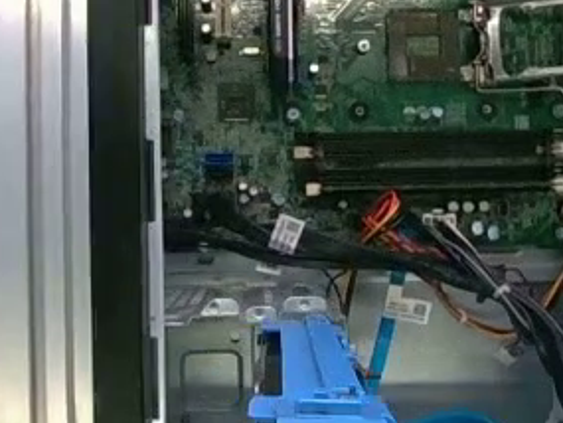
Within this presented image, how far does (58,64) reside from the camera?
469 mm

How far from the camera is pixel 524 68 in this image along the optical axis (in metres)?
0.459

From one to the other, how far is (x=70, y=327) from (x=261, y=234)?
0.157 meters

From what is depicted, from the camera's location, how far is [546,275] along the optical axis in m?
0.466

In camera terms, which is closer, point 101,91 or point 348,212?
point 101,91

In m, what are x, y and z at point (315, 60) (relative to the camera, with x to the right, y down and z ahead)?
(0.019, -0.088, 0.455)

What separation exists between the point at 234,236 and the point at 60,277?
131 mm

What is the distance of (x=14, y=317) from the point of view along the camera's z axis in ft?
1.539

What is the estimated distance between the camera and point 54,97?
1.539ft

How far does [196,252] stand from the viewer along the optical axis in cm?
45.6

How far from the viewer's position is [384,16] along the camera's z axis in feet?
1.501

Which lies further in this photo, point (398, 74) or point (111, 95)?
point (398, 74)

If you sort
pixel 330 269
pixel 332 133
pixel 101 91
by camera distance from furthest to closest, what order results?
pixel 332 133, pixel 330 269, pixel 101 91

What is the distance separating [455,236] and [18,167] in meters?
0.258

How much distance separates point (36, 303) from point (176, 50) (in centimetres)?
17.4

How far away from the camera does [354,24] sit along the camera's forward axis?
457 millimetres

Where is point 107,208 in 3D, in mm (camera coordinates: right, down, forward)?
(-66, -1, 295)

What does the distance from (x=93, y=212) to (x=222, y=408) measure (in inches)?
8.34

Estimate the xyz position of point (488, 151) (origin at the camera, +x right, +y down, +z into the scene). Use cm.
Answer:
(11.9, -3.5, 45.2)

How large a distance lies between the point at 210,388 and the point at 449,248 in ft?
0.547

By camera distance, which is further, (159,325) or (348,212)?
(348,212)

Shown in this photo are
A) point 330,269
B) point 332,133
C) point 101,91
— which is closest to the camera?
point 101,91

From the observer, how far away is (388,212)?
39.4 centimetres
